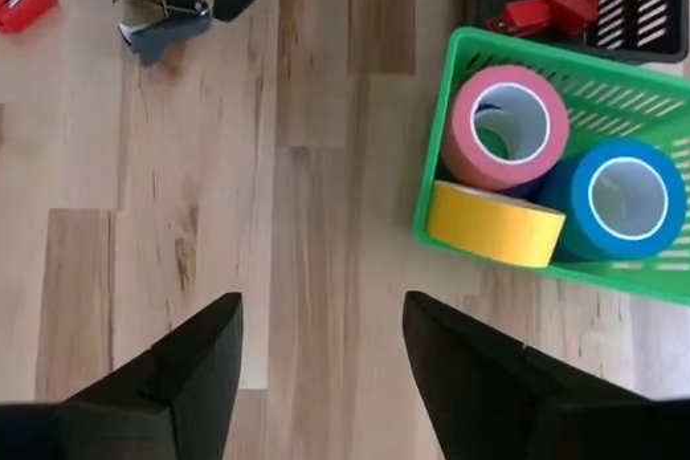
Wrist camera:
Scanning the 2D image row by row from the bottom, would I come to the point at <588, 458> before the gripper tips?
Yes.

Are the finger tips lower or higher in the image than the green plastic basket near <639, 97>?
The finger tips are lower in the image.

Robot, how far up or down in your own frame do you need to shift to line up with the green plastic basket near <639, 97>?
Target offset 46 millimeters up.

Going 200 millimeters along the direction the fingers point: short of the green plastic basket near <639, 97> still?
no

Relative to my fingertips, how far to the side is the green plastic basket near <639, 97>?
Close to 176 millimeters to the right.

